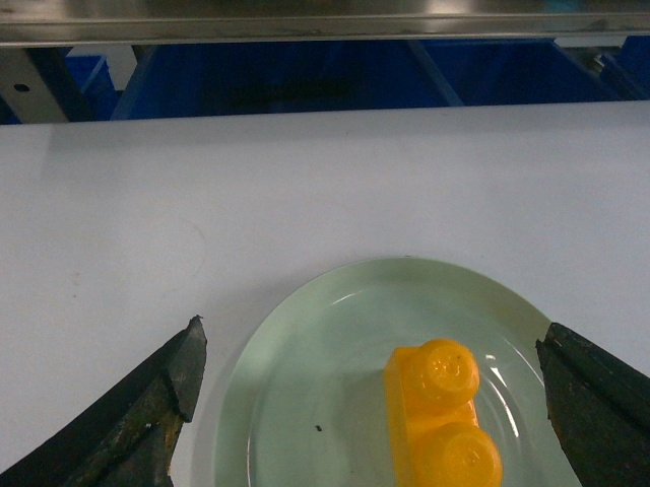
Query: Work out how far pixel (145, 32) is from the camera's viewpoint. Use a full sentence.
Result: Pixel (145, 32) is at a depth of 22.9 centimetres.
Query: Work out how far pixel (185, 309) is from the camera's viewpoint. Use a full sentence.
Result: Pixel (185, 309) is at a depth of 22.2 centimetres.
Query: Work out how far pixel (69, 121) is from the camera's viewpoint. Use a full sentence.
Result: Pixel (69, 121) is at a depth of 37.3 centimetres.
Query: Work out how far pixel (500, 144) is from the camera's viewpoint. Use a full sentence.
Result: Pixel (500, 144) is at a depth of 32.1 centimetres.
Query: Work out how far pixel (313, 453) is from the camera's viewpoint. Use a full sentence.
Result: Pixel (313, 453) is at a depth of 18.1 centimetres.
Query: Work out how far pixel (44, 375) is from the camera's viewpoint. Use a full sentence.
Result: Pixel (44, 375) is at a depth of 19.9 centimetres.
